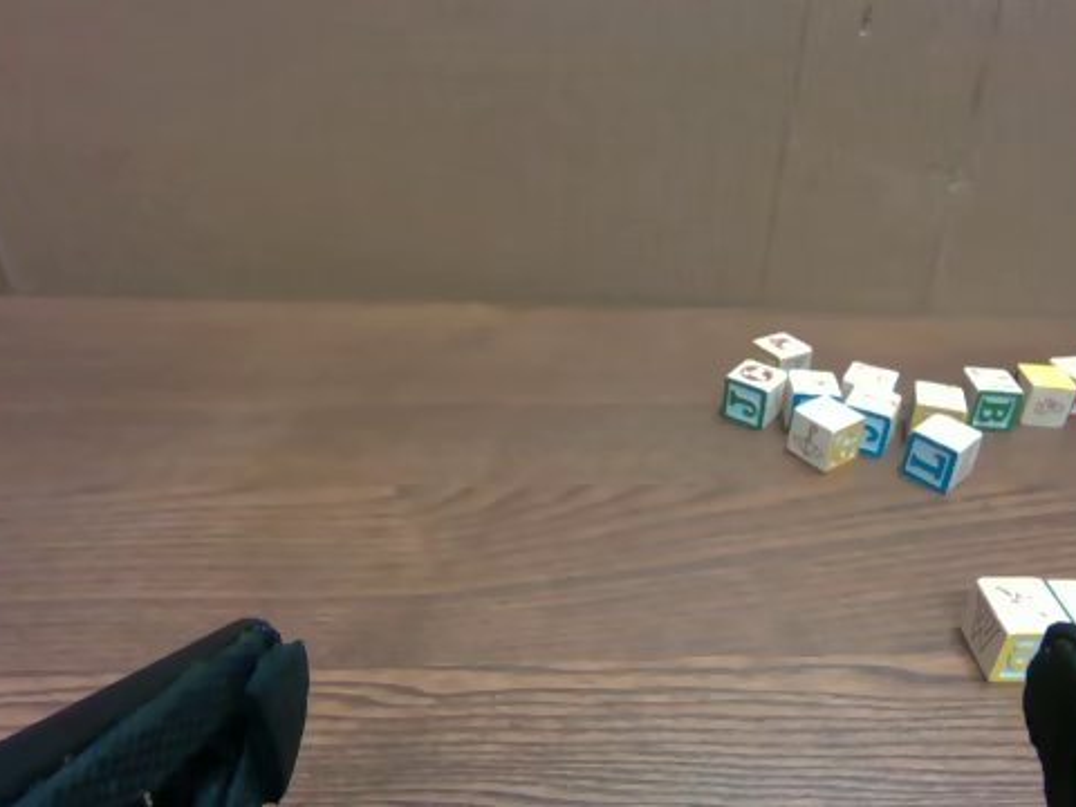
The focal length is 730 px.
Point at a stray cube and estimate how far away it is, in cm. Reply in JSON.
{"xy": [1009, 615], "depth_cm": 29.0}
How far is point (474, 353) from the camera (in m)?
0.533
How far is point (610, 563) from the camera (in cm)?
34.9
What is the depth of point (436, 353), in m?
0.530
